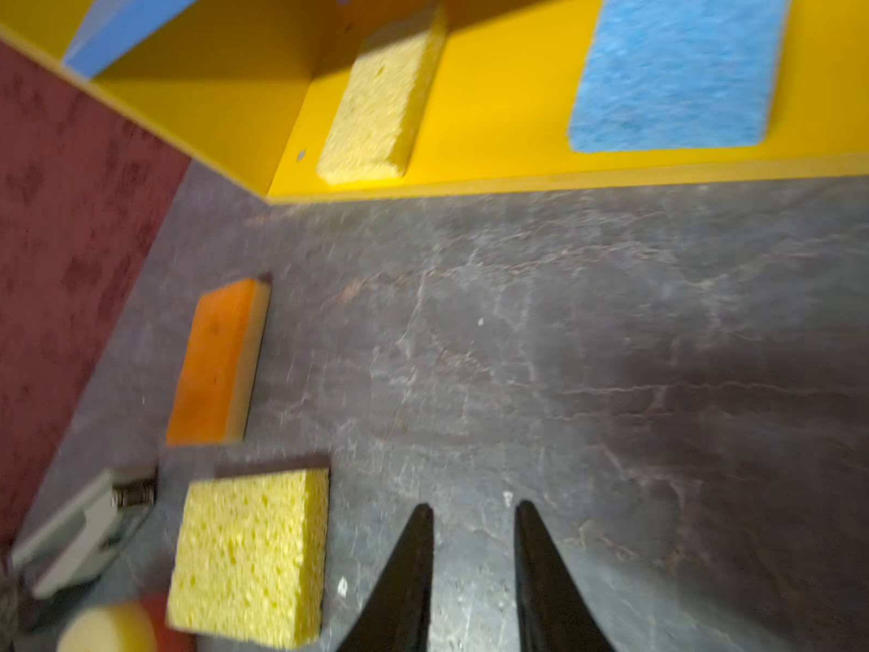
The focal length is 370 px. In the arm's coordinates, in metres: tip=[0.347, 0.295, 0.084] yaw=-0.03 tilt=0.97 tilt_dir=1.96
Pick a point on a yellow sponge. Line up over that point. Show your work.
Yellow sponge: pixel (252, 539)
Spot straight below the gripper: (554, 511)
Gap right in the image ≈ -0.173 m
Gap up in the image ≈ -0.019 m
Image right, in the arm's axes = (cos(yaw), sin(yaw)) = (cos(-0.03), sin(-0.03)) = (1.000, -0.030)
Image up, in the arm's axes = (-sin(yaw), cos(yaw)) = (0.030, 1.000)
Move = gap right * image right + gap up * image up = -0.173 * (1.000, -0.030) + (-0.019) * (0.030, 1.000) = (-0.174, -0.014) m
Target = tip + move = (0.347, 0.295) + (-0.174, -0.014) = (0.173, 0.281) m
Distance to move = sqrt((-0.174)^2 + (-0.014)^2) = 0.175 m
Lined up already (within 0.02 m)? 0.175 >= 0.02, so no
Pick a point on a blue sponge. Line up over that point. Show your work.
Blue sponge: pixel (682, 60)
Spot straight below the gripper: (554, 511)
Gap right in the image ≈ 0.079 m
Gap up in the image ≈ 0.164 m
Image right, in the arm's axes = (cos(yaw), sin(yaw)) = (cos(-0.03), sin(-0.03)) = (1.000, -0.030)
Image up, in the arm's axes = (-sin(yaw), cos(yaw)) = (0.030, 1.000)
Move = gap right * image right + gap up * image up = 0.079 * (1.000, -0.030) + 0.164 * (0.030, 1.000) = (0.084, 0.162) m
Target = tip + move = (0.347, 0.295) + (0.084, 0.162) = (0.431, 0.457) m
Distance to move = sqrt(0.084^2 + 0.162^2) = 0.182 m
Lined up already (within 0.02 m)? 0.182 >= 0.02, so no
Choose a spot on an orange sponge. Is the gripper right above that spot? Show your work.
Orange sponge: pixel (215, 381)
Spot straight below the gripper: (554, 511)
Gap right in the image ≈ -0.237 m
Gap up in the image ≈ 0.072 m
Image right, in the arm's axes = (cos(yaw), sin(yaw)) = (cos(-0.03), sin(-0.03)) = (1.000, -0.030)
Image up, in the arm's axes = (-sin(yaw), cos(yaw)) = (0.030, 1.000)
Move = gap right * image right + gap up * image up = -0.237 * (1.000, -0.030) + 0.072 * (0.030, 1.000) = (-0.235, 0.079) m
Target = tip + move = (0.347, 0.295) + (-0.235, 0.079) = (0.112, 0.374) m
Distance to move = sqrt((-0.235)^2 + 0.079^2) = 0.248 m
Lined up (within 0.02 m)? 0.248 >= 0.02, so no
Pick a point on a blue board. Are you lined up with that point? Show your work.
Blue board: pixel (118, 23)
Spot straight below the gripper: (554, 511)
Gap right in the image ≈ -0.146 m
Gap up in the image ≈ 0.197 m
Image right, in the arm's axes = (cos(yaw), sin(yaw)) = (cos(-0.03), sin(-0.03)) = (1.000, -0.030)
Image up, in the arm's axes = (-sin(yaw), cos(yaw)) = (0.030, 1.000)
Move = gap right * image right + gap up * image up = -0.146 * (1.000, -0.030) + 0.197 * (0.030, 1.000) = (-0.140, 0.201) m
Target = tip + move = (0.347, 0.295) + (-0.140, 0.201) = (0.207, 0.496) m
Distance to move = sqrt((-0.140)^2 + 0.201^2) = 0.245 m
Lined up (within 0.02 m)? 0.245 >= 0.02, so no
